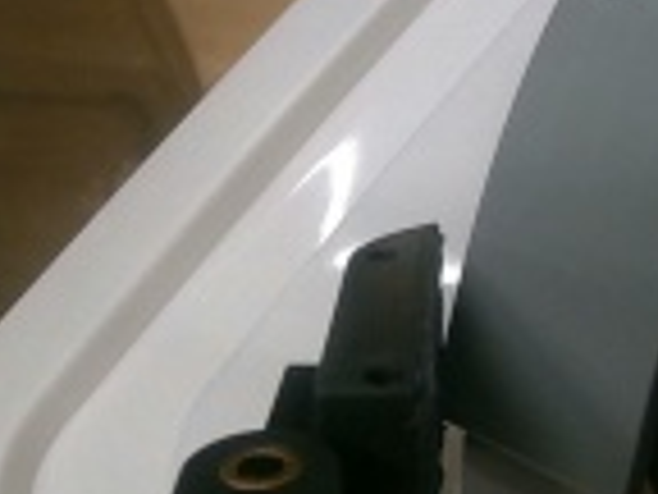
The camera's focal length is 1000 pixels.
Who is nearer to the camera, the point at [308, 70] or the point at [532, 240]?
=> The point at [532, 240].
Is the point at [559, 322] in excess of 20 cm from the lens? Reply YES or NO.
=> NO.
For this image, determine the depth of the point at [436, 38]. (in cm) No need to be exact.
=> 19 cm.
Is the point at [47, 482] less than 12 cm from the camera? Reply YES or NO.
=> NO.
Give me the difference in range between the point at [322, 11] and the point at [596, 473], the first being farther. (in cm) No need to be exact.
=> 11 cm.
